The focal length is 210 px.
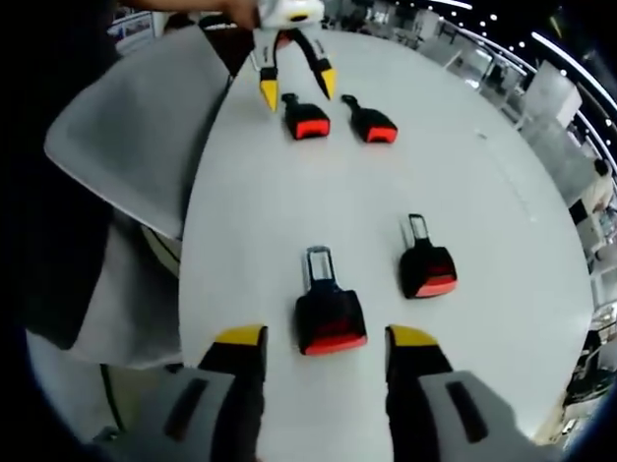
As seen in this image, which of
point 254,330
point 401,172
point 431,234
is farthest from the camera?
point 401,172

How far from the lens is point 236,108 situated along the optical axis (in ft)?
0.98

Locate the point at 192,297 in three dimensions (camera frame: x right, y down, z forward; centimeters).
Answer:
(-10.5, 5.8, 15.9)

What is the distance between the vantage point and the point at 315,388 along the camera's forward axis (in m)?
0.13

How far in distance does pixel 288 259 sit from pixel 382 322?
0.10 meters

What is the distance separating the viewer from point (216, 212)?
7.89 inches

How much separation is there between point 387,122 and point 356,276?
8.56 inches

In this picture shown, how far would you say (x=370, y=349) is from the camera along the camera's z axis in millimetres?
148

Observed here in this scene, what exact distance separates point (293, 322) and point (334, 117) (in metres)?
0.29

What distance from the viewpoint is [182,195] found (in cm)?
21.5

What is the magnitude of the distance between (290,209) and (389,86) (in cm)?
45.3

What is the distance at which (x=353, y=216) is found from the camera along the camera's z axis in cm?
20.7

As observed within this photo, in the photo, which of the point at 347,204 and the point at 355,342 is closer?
the point at 355,342

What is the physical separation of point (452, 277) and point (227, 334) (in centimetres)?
17.4

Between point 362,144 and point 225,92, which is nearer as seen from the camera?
point 362,144

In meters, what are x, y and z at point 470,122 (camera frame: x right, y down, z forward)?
(0.445, -0.309, 0.386)

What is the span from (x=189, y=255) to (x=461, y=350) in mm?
289

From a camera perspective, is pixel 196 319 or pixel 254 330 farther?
pixel 196 319

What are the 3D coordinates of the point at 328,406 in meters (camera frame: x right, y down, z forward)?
(0.014, 0.142, 0.123)

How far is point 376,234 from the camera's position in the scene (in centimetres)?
19.9

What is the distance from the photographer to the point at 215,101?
328 mm

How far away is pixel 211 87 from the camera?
308 mm

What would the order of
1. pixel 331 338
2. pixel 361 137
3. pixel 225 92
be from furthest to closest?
1. pixel 225 92
2. pixel 361 137
3. pixel 331 338
